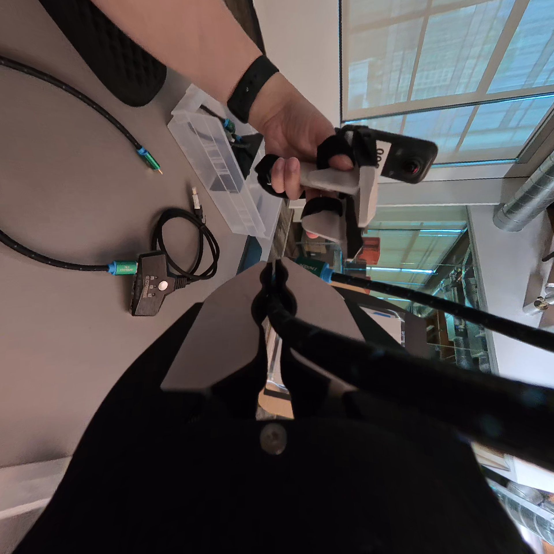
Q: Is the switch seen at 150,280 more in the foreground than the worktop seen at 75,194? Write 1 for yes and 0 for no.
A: 0
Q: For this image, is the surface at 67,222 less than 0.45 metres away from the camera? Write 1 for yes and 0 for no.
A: 1
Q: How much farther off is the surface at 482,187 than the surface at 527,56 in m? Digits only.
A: 0.94
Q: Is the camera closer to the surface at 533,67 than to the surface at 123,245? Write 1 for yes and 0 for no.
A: 0
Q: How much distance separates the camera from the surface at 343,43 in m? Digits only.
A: 2.17
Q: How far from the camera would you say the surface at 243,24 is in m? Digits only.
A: 1.96
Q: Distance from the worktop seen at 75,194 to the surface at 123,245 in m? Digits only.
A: 0.08
